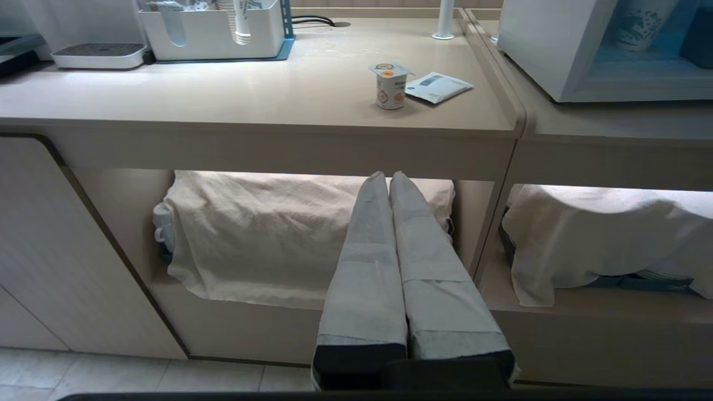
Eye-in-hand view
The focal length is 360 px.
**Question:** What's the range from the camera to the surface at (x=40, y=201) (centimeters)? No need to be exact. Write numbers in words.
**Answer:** seventy-three centimetres

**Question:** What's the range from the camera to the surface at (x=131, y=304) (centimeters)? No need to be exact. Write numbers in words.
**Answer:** ninety-seven centimetres

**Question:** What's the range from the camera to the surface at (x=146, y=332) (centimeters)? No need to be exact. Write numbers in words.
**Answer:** one hundred six centimetres

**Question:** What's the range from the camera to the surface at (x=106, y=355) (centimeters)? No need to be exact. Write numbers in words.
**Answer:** one hundred twenty-one centimetres

